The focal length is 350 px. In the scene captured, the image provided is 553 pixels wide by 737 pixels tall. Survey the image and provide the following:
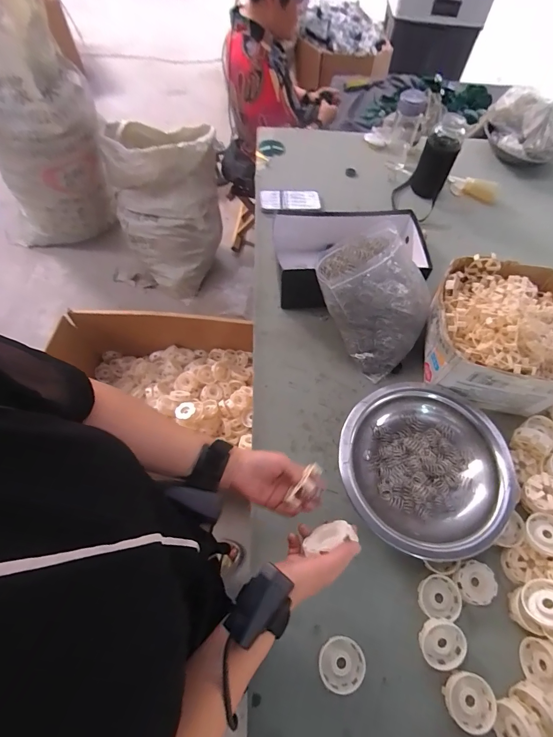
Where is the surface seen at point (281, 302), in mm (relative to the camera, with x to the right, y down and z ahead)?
(16, -149, 827)

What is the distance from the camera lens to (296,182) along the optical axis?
1.093 meters

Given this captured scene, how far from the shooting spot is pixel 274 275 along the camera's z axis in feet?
2.982

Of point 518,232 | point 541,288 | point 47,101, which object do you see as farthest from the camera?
point 47,101

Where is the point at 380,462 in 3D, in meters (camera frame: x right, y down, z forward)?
(0.200, 0.181, 0.635)

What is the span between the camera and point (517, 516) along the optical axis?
22.63 inches

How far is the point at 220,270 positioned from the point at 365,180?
94.8 cm

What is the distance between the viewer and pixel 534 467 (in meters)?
0.618

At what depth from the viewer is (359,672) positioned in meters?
0.480

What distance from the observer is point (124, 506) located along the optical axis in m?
0.260

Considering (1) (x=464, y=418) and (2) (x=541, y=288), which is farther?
(2) (x=541, y=288)

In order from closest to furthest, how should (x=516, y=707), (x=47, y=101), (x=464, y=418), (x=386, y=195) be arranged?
(x=516, y=707), (x=464, y=418), (x=386, y=195), (x=47, y=101)

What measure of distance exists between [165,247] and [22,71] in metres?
0.635

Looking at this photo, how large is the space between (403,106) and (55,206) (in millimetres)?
1424

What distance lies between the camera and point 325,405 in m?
0.713

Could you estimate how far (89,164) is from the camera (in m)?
1.517

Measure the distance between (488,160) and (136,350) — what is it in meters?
1.358

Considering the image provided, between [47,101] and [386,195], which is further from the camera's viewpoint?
[47,101]

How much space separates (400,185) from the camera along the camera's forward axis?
3.505 ft

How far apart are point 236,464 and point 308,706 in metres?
0.389

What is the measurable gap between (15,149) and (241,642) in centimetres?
181.6

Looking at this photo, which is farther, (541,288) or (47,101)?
(47,101)

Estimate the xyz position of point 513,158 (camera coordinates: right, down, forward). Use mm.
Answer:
(744, -650, 1098)
